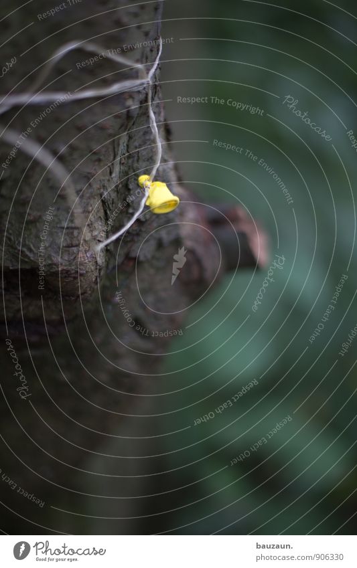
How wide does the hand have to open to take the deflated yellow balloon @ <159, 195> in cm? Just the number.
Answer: 1.3
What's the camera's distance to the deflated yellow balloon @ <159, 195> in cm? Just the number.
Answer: 38.4
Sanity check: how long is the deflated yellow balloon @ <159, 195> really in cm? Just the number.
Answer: 2.3
